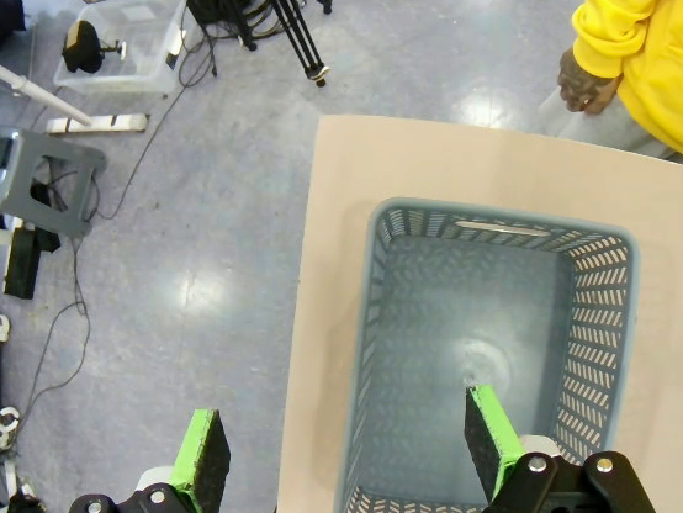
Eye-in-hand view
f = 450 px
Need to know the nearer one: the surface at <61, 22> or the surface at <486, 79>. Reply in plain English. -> The surface at <486, 79> is closer to the camera.
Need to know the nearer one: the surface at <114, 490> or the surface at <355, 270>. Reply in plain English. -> Should be the surface at <355, 270>.
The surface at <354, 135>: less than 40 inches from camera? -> Yes
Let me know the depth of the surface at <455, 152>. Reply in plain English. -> Roughly 18.0 inches from the viewpoint.
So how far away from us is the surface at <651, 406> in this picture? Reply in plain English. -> I'd say 15.9 inches.
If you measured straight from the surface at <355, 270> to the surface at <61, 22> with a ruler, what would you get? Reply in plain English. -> My estimate is 87.0 inches.
